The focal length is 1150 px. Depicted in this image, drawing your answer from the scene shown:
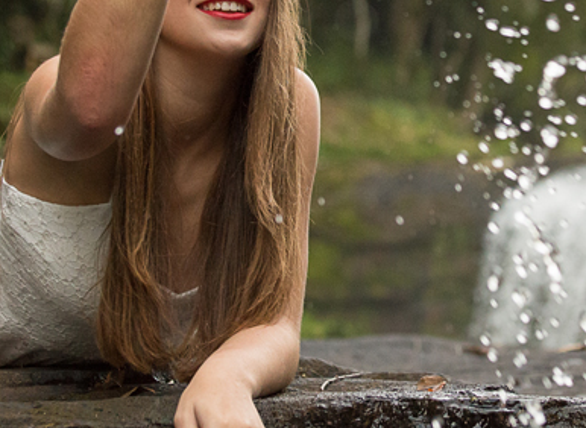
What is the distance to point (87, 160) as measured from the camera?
233cm

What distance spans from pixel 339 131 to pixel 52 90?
12523 millimetres

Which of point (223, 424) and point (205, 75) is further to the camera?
point (205, 75)

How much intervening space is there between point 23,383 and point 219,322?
47cm

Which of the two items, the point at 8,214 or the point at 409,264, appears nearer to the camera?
the point at 8,214

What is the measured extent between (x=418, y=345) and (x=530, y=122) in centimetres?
1175

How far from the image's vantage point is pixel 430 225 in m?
10.8

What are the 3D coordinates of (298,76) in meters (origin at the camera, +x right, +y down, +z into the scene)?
(0.01, -0.30, 2.48)

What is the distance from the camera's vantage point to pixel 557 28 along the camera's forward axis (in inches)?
669

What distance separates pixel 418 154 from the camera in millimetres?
14124

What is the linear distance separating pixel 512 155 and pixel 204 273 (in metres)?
14.2

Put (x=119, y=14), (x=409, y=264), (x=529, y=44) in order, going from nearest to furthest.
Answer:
(x=119, y=14) → (x=409, y=264) → (x=529, y=44)

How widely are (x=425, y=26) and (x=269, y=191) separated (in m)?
15.2

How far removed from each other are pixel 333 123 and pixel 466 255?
13.7ft

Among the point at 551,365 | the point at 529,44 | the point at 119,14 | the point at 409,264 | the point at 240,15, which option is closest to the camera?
the point at 119,14

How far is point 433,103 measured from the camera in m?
16.6

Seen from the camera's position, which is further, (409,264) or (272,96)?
(409,264)

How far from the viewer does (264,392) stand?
7.12 ft

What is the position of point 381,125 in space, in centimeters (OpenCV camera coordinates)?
(117, -117, 1505)

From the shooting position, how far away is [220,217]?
2.49 m

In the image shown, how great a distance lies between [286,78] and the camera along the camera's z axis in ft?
7.74

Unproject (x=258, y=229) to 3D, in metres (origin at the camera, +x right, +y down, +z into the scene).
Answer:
(-0.07, 0.03, 2.37)

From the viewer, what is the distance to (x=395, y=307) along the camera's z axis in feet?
34.5
